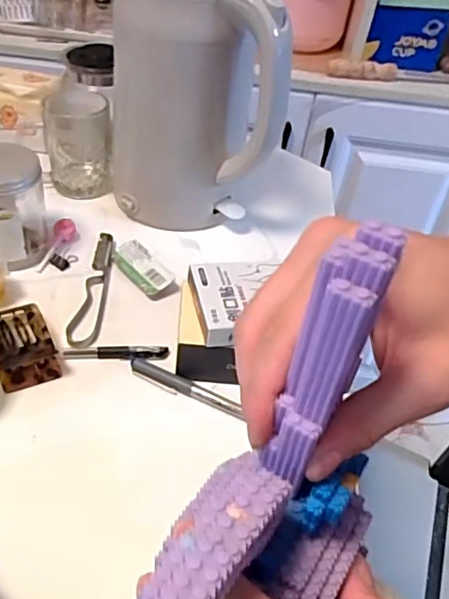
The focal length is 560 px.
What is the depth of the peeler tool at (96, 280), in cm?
55.9
